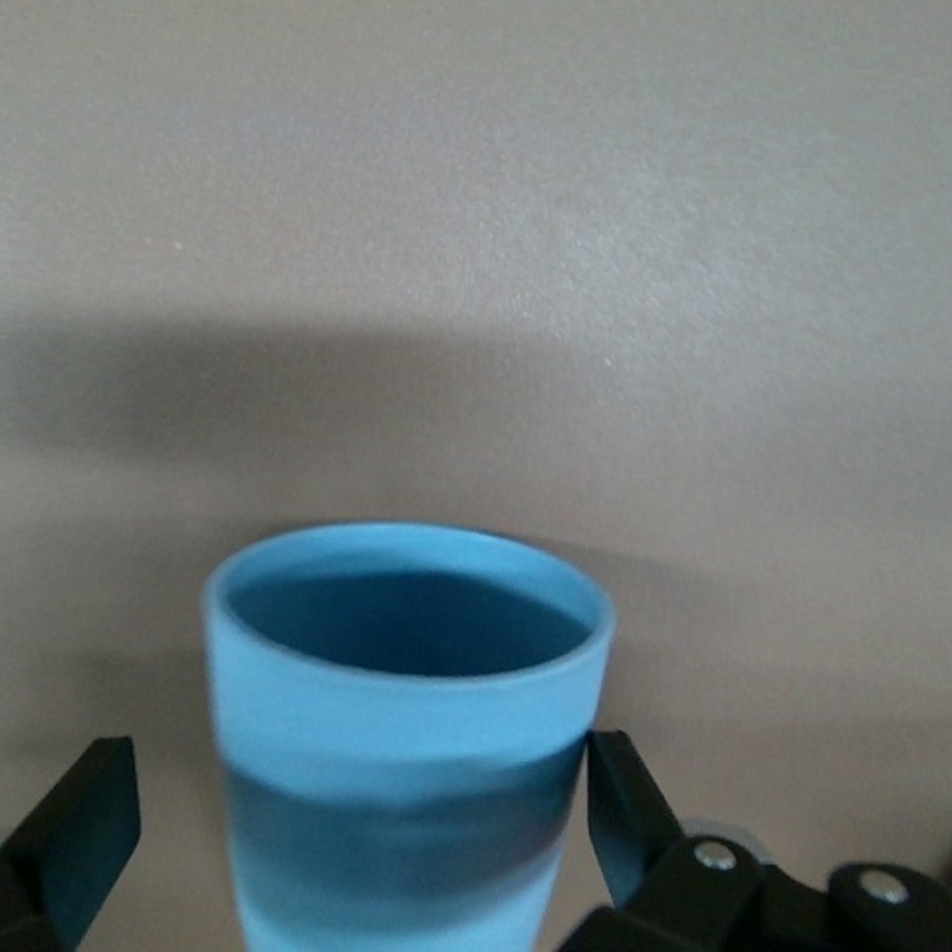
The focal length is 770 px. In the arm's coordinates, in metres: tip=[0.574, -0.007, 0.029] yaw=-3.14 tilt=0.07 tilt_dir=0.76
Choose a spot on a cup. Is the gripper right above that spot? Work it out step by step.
Cup: pixel (401, 653)
Spot straight below the gripper: (364, 758)
Gap right in the picture ≈ 0.007 m
Gap up in the picture ≈ 0.016 m
Picture right, in the arm's axes = (cos(yaw), sin(yaw)) = (cos(-3.14), sin(-3.14)) = (-1.000, -0.002)
Picture up, in the arm's axes = (-sin(yaw), cos(yaw)) = (0.002, -1.000)
Move = gap right * picture right + gap up * picture up = 0.007 * (-1.000, -0.002) + 0.016 * (0.002, -1.000) = (-0.007, -0.016) m
Target = tip + move = (0.574, -0.007) + (-0.007, -0.016) = (0.567, -0.023) m
Distance to move = sqrt((-0.007)^2 + (-0.016)^2) = 0.017 m
Lined up (within 0.02 m)? 0.017 < 0.02, so yes
